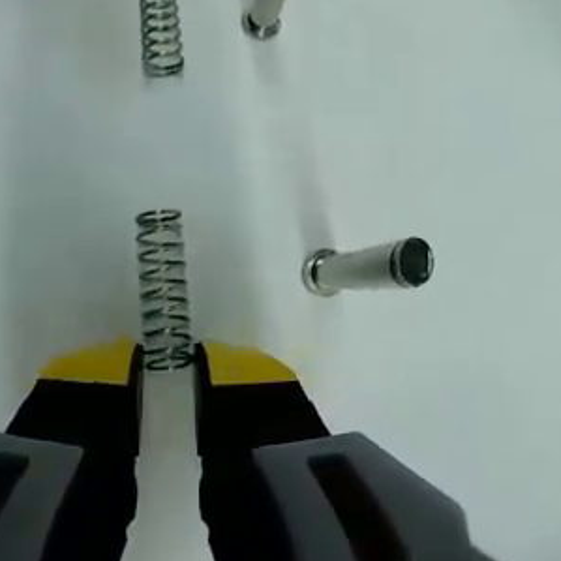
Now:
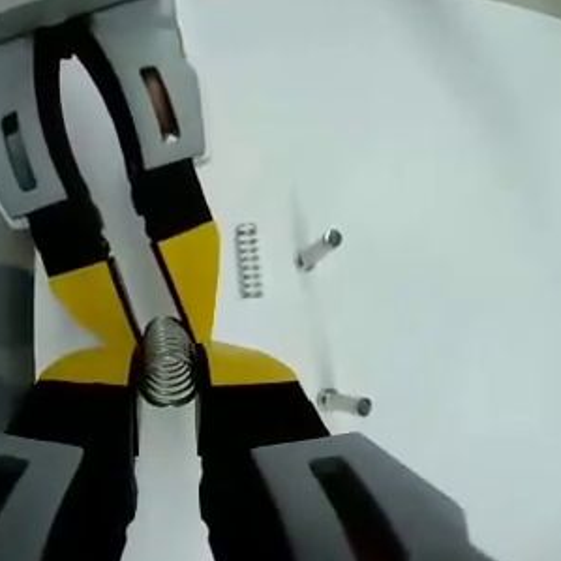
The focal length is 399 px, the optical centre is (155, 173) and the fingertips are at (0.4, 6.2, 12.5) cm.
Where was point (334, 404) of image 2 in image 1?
[337, 273]
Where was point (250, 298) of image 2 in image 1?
[164, 71]
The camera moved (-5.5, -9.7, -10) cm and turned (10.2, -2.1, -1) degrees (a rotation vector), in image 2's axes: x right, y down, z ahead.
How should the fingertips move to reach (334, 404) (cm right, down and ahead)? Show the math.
Same point in image 1: (337, 273)
Lens distortion: too large to triangulate
Estimated depth ≈ 20.2 cm
Right of the camera ≈ 11.3 cm
Down from the camera ≈ 14.5 cm
From the fingertips = (right, down, depth) − fingertips = (11.3, 14.5, 20.2) − (0.4, 6.2, 12.5) = (10.9, 8.3, 7.7) cm
Between the fingers? no
